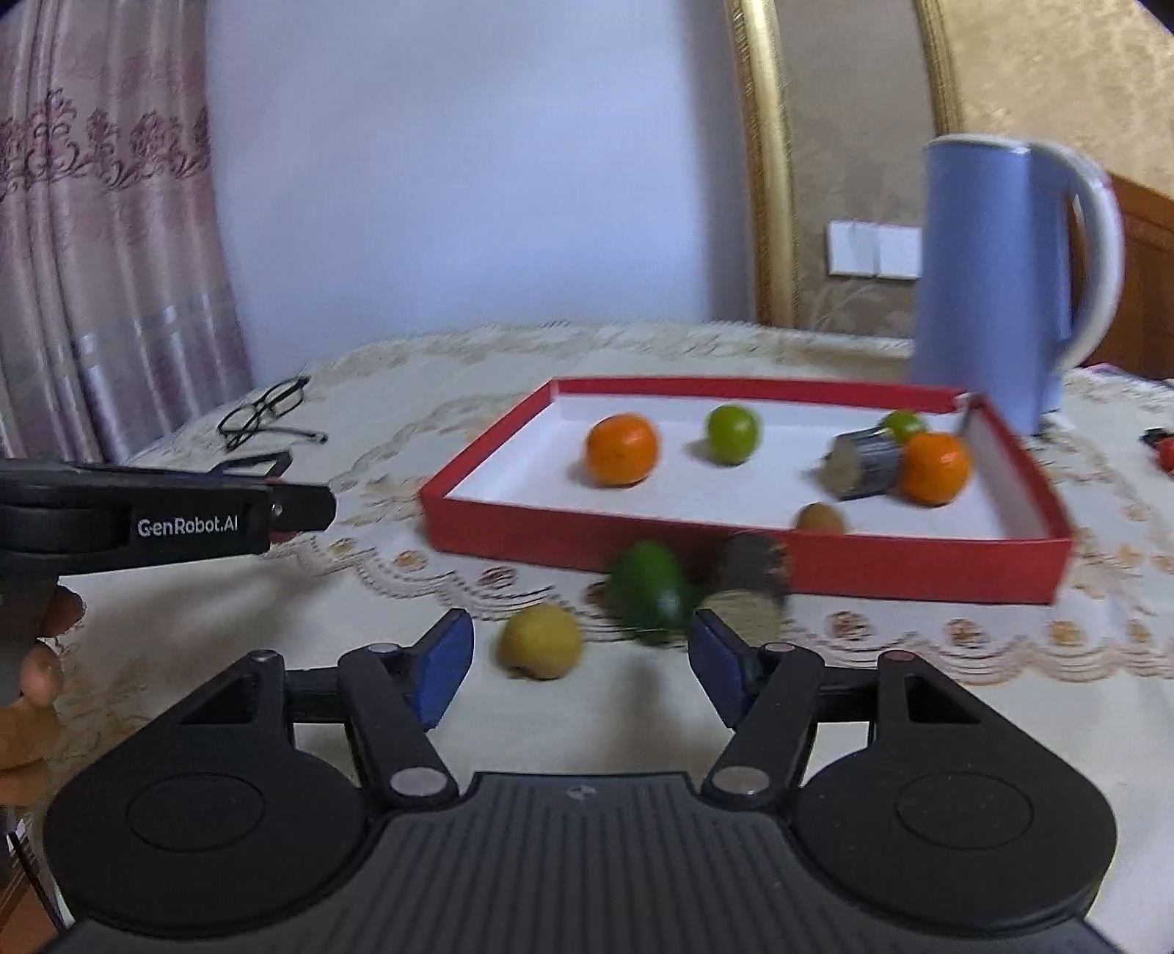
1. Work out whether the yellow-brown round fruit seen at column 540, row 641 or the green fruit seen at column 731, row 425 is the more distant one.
green fruit
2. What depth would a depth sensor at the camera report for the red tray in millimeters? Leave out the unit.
237
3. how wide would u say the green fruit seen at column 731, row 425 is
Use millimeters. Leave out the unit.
32
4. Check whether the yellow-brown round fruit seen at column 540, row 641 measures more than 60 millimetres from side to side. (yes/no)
no
